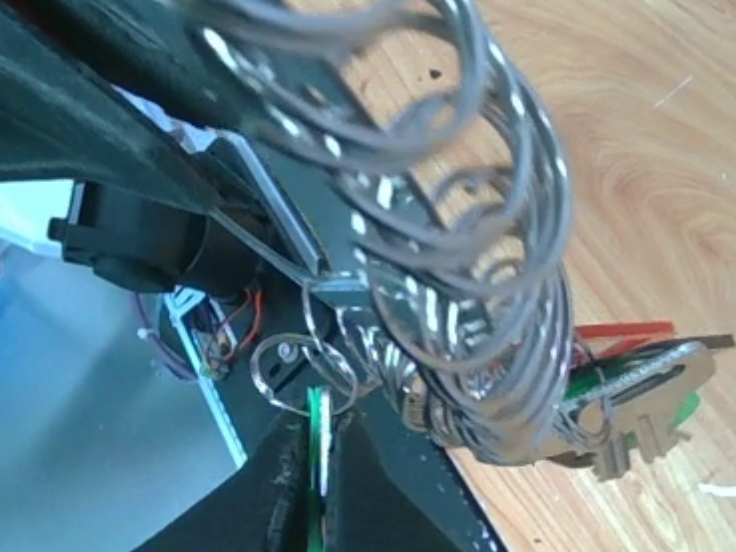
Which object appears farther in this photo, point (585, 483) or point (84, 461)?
point (84, 461)

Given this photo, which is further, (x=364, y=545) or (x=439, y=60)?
(x=439, y=60)

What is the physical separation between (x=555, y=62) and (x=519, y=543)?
260 mm

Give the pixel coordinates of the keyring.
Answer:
[459,190]

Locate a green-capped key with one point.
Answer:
(318, 481)

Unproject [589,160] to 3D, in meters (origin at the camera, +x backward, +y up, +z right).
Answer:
(-0.454, 0.060, 0.116)

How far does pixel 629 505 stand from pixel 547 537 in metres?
0.045

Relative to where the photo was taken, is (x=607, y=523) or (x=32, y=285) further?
(x=32, y=285)

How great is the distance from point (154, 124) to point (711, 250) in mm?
362

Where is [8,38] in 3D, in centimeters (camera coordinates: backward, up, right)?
(-9.0, 2.5, -3.8)

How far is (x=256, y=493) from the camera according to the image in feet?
0.322

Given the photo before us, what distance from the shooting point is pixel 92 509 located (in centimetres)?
64.4

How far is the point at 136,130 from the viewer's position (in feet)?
0.298

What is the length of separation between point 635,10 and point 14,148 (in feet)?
1.313

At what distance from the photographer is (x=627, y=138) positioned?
17.48 inches

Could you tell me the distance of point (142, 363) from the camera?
647 mm

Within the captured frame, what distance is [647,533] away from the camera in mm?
391

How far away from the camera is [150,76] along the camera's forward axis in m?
0.094

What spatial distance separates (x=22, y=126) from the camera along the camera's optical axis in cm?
12.7
